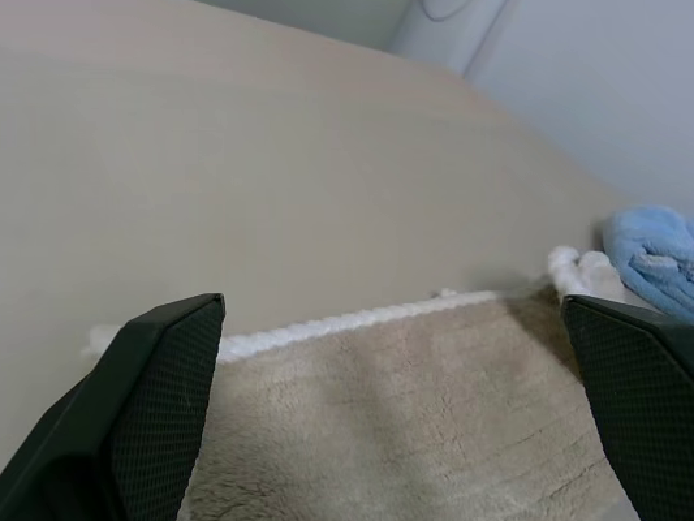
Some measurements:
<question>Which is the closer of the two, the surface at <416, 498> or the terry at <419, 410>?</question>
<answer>The surface at <416, 498>.</answer>
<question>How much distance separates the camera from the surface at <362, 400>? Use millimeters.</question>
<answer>197 millimeters.</answer>
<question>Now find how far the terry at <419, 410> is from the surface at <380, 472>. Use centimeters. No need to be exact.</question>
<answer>4 centimeters.</answer>
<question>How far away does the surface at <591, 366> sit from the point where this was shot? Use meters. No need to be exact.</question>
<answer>0.09 meters.</answer>
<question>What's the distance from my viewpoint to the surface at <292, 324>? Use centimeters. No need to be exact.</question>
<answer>21 centimeters.</answer>
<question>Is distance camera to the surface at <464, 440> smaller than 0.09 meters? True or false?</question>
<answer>False.</answer>
